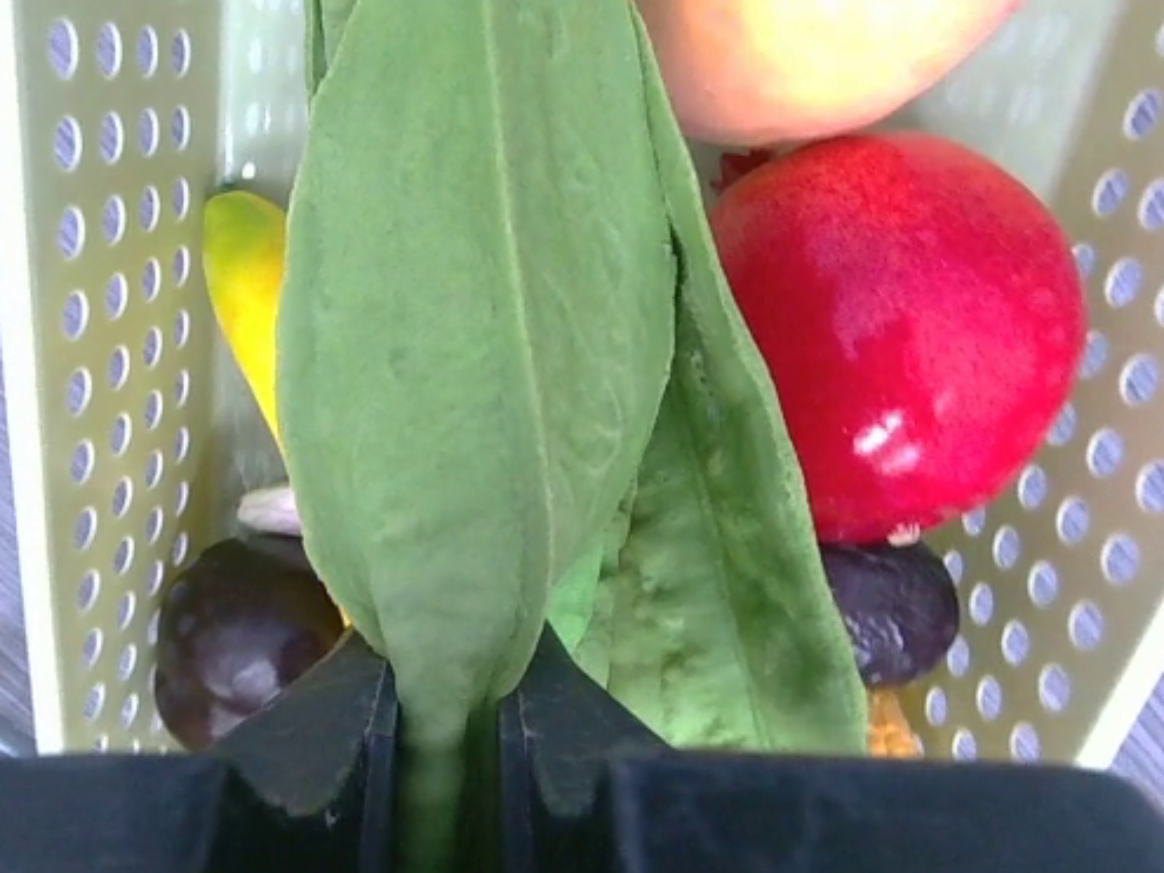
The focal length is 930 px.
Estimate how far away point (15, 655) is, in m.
0.290
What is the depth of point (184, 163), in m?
0.199
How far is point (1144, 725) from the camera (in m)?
0.263
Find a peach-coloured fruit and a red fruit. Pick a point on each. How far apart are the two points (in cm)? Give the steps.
Peach-coloured fruit: at (812, 12), depth ≈ 13.8 cm
Red fruit: at (906, 318), depth ≈ 14.9 cm
Offset across the image ≈ 4.8 cm
Depth offset = 14.9 - 13.8 = 1.1 cm
Straight-line distance = sqrt(offset across the image^2 + depth offset^2) = sqrt(4.8^2 + 1.1^2) = 4.9 cm
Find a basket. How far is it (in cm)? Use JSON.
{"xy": [106, 354], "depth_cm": 18.2}
